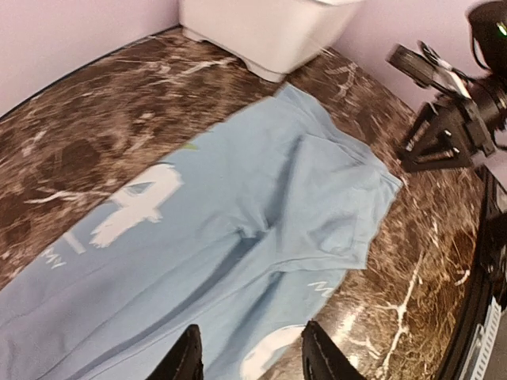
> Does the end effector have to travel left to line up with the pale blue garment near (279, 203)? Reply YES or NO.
NO.
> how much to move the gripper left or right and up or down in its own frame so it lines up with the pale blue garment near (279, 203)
0.034 m right / 0.053 m down.
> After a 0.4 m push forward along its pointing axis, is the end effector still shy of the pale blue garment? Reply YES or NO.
NO.
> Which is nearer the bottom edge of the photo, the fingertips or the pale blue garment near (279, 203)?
The fingertips.
